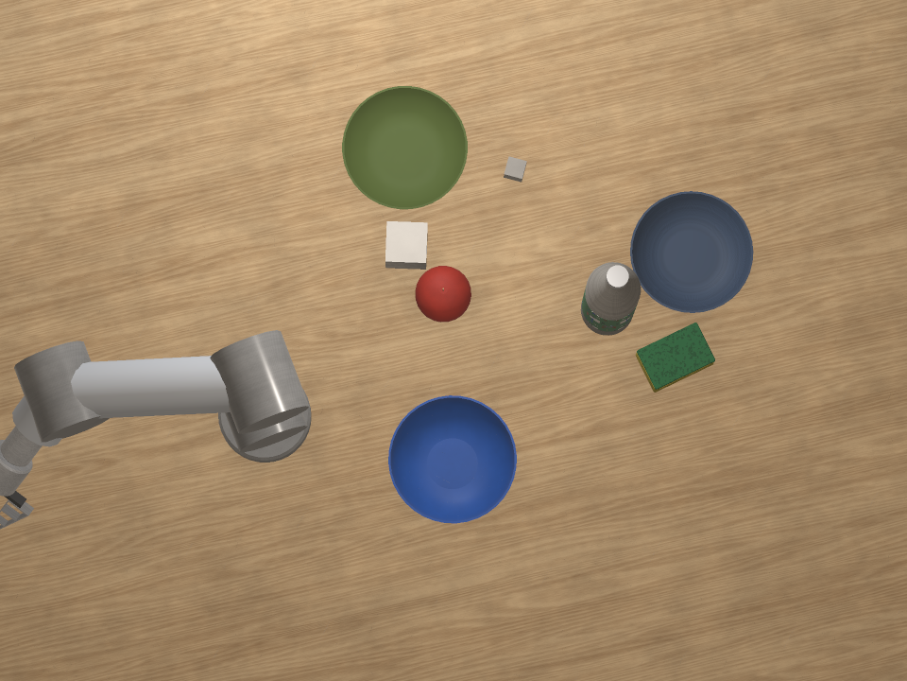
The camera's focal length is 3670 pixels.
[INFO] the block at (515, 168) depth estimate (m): 5.27
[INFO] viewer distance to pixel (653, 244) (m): 5.27
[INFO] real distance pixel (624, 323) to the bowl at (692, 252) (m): 0.17
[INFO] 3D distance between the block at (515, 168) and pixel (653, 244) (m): 0.23
